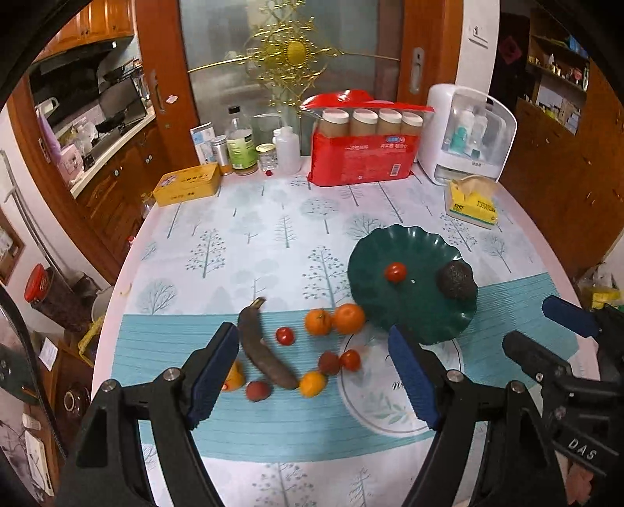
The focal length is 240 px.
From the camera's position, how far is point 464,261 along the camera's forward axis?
39.5cm

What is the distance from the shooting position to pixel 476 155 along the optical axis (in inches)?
19.23

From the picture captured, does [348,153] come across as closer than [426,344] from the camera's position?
No

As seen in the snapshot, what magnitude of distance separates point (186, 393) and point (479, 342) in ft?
1.400

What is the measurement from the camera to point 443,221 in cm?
49.9

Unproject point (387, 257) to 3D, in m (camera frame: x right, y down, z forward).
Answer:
(0.142, -0.013, 0.429)

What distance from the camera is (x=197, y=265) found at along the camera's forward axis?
1.416 ft

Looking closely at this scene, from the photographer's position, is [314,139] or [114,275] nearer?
[314,139]

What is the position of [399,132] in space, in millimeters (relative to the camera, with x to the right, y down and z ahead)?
(211, -310, 477)

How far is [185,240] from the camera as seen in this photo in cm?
47.5

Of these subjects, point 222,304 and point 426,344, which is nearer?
point 426,344

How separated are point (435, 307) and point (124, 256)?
163.2 centimetres

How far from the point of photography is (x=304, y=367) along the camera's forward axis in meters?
0.318

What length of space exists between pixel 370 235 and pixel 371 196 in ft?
0.545

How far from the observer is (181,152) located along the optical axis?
628mm

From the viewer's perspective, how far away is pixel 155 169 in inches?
61.29

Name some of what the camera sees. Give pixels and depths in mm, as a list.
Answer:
- white case (468, 133): 505 mm
- avocado (456, 280): 342 mm
- green plate (410, 312): 359 mm
- yellow tin (187, 189): 546 mm
- tomato (395, 272): 379 mm
- red pack (363, 156): 507 mm

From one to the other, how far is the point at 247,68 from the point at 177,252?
52.5 centimetres
